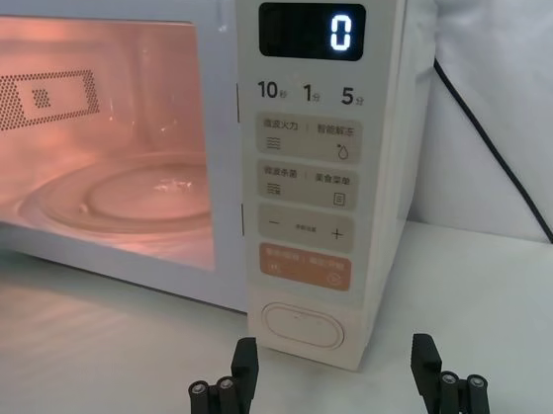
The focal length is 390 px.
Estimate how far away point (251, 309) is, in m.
0.268
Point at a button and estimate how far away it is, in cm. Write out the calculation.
Location: (311, 228)
Endpoints: (258, 219), (353, 235)
Size in pixels = sqrt((353 - 258)^2 + (235 - 219)^2) = 96 px
Real size: about 5.8 cm
Depth = focal length * real size / size in pixels = 390 * 5.8 / 96 = 23.6 cm
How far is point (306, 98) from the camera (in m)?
0.197
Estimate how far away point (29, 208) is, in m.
0.387
